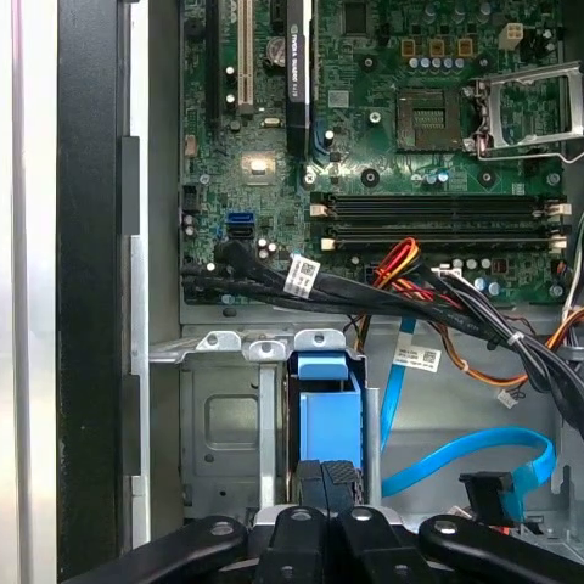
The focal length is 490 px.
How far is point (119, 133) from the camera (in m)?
0.151
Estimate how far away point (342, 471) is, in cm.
15.0
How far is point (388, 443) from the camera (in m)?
0.321
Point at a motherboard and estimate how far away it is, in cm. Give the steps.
Location: (336, 114)
Opposite edges: (183, 152), (545, 152)
Apparent span = 545 - 183 = 362 px
Actual span ≈ 22.7 cm
Distance = focal length * actual span / apparent span = 490 * 22.7 / 362 = 30.7 cm
